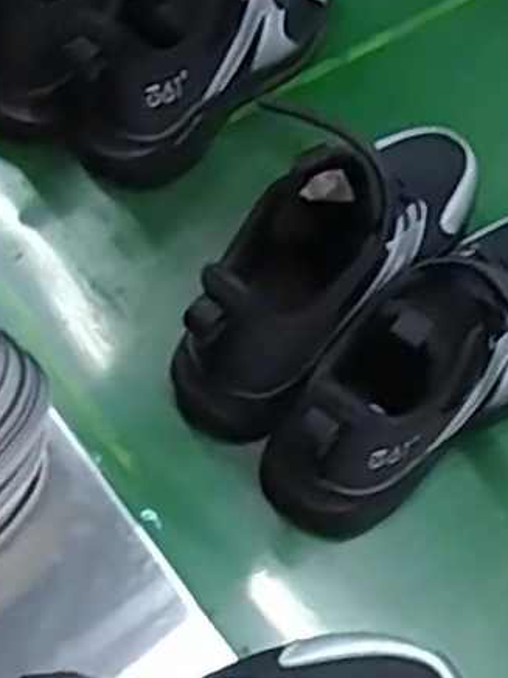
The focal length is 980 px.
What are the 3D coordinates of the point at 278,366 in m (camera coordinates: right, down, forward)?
(0.013, 0.016, 0.519)

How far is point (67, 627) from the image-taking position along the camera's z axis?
477 millimetres

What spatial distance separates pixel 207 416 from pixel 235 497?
0.049 meters

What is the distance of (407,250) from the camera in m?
0.546

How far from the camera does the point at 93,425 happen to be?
22.00 inches

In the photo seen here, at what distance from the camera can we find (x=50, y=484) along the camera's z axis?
0.503m

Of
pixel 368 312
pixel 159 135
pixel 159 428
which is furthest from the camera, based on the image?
pixel 159 135

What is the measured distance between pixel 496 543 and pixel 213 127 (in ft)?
1.032

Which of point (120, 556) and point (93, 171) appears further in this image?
point (93, 171)

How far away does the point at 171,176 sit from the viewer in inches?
25.26

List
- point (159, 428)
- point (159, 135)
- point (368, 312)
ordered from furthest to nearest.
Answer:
point (159, 135)
point (159, 428)
point (368, 312)

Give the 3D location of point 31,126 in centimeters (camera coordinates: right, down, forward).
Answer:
(-13.8, -13.0, 62.5)

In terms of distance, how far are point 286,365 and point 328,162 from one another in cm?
10.5

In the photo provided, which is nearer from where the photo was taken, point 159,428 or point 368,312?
point 368,312

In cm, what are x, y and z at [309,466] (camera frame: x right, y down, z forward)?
(2.8, 6.4, 48.1)

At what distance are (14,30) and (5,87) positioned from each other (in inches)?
1.77

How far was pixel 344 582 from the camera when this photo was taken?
0.517 m

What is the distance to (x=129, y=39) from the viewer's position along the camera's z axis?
1.910 feet

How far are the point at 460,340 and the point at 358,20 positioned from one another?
0.317m

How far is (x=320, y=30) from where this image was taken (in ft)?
2.246

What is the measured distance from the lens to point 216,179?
624mm

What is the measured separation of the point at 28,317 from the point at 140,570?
0.593ft
